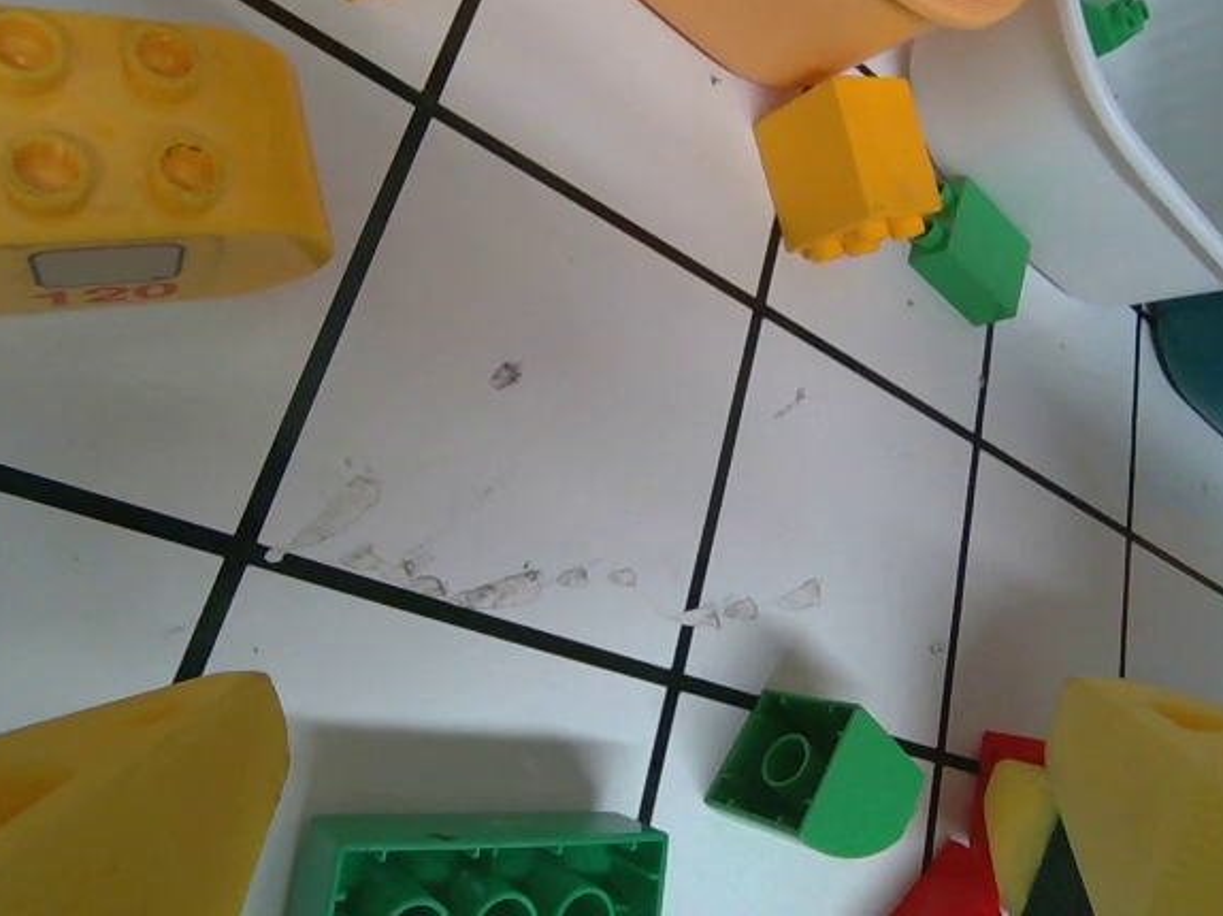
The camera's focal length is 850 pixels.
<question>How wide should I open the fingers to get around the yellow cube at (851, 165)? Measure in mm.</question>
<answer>44</answer>
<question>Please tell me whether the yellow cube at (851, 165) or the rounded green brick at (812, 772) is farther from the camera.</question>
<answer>yellow cube</answer>
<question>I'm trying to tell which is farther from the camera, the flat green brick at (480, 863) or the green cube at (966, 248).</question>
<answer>green cube</answer>
